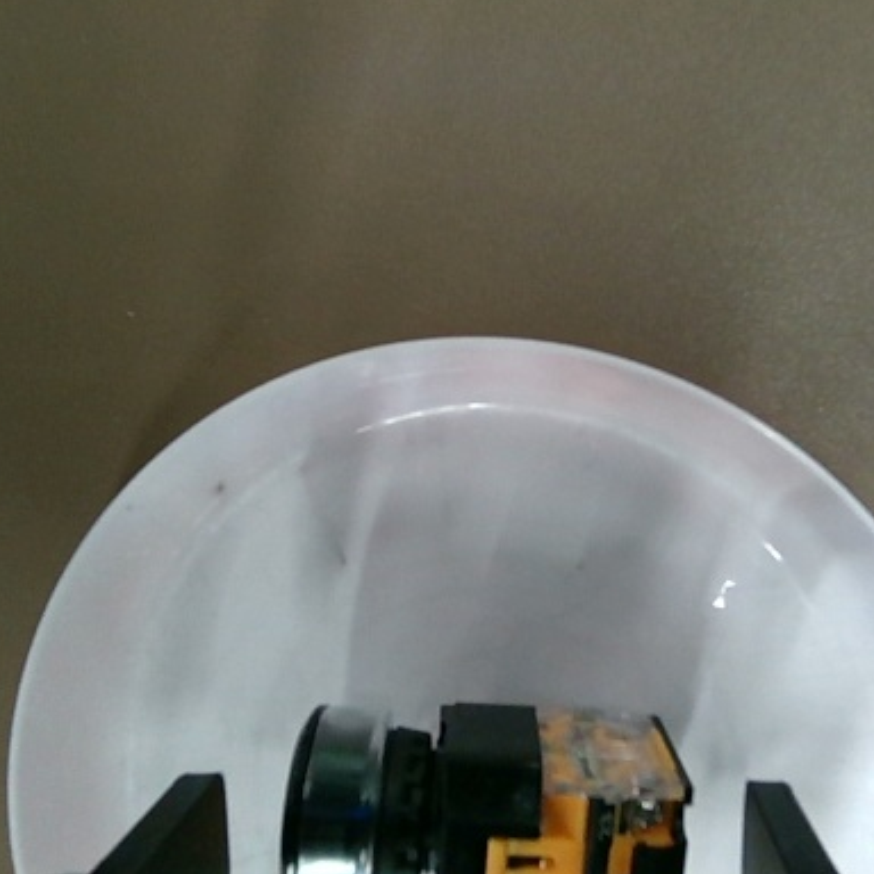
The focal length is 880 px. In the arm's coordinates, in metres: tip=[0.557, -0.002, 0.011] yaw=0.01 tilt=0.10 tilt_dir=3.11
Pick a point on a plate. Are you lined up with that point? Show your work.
Plate: at (499, 524)
Going straight down, the gripper lands at: (493, 802)
Error right in the image ≈ 0.000 m
Error up in the image ≈ 0.050 m
Image right, in the arm's axes = (cos(yaw), sin(yaw)) = (cos(0.01), sin(0.01)) = (1.000, 0.010)
Image up, in the arm's axes = (-sin(yaw), cos(yaw)) = (-0.010, 1.000)
Move = error right × image right + error up × image up = 0.000 × (1.000, 0.010) + 0.050 × (-0.010, 1.000) = (-0.001, 0.050) m
New position = tip + move = (0.557, -0.002) + (-0.001, 0.050) = (0.556, 0.048) m
Length of the move = √((-0.001)² + 0.050²) = 0.050 m
Lined up (within 0.02 m)? 0.050 ≥ 0.02, so no
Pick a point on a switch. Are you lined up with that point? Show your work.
Switch: at (490, 827)
Going straight down, the gripper lands at: (493, 802)
Error right in the image ≈ 0.003 m
Error up in the image ≈ 0.005 m (as if seen from straight overhead; perspective puts the point's pixel below the landing spot)
Image right, in the arm's axes = (cos(yaw), sin(yaw)) = (cos(0.01), sin(0.01)) = (1.000, 0.010)
Image up, in the arm's axes = (-sin(yaw), cos(yaw)) = (-0.010, 1.000)
Move = error right × image right + error up × image up = 0.003 × (1.000, 0.010) + 0.005 × (-0.010, 1.000) = (0.003, 0.005) m
New position = tip + move = (0.557, -0.002) + (0.003, 0.005) = (0.560, 0.003) m
Length of the move = √(0.003² + 0.005²) = 0.006 m
Lined up (within 0.02 m)? 0.006 < 0.02, so yes
